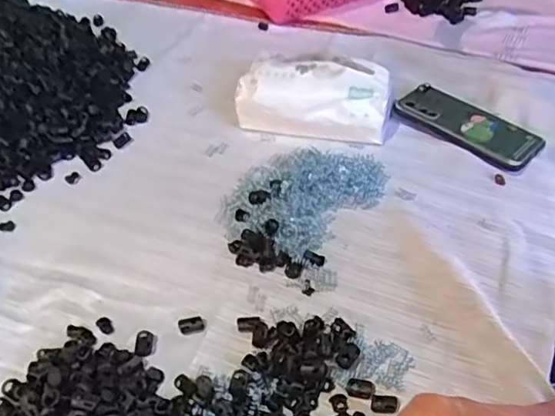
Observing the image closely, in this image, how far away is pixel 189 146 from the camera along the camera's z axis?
2.079 ft

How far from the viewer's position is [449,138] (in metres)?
0.59

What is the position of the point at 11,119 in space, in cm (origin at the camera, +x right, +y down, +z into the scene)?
(-28.6, -9.4, 63.6)

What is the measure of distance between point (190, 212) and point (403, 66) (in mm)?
337

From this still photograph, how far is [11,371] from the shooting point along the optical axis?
455 mm

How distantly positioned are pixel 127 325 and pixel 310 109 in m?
0.29

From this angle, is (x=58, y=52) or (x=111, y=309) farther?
(x=58, y=52)

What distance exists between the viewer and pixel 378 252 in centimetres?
50.5

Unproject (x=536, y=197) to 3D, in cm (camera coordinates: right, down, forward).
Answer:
(26.3, -1.1, 54.0)

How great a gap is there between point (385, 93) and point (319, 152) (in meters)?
0.09

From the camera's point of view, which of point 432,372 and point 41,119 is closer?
point 432,372

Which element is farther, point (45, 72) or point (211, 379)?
point (45, 72)

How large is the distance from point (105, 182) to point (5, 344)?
19.7cm

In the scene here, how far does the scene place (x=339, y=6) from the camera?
80.4 centimetres

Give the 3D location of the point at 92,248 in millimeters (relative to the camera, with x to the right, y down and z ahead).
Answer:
(-175, 40, 542)

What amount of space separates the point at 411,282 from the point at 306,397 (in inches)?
5.63

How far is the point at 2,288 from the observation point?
20.36 inches

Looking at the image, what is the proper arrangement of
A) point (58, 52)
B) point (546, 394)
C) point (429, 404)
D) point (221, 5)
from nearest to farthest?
point (429, 404) < point (546, 394) < point (58, 52) < point (221, 5)

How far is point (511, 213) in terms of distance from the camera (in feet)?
1.72

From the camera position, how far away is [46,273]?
524mm

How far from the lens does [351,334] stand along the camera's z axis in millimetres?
440

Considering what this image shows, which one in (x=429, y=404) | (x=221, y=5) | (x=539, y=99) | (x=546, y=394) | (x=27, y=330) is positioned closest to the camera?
(x=429, y=404)

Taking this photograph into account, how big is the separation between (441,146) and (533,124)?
4.44 inches
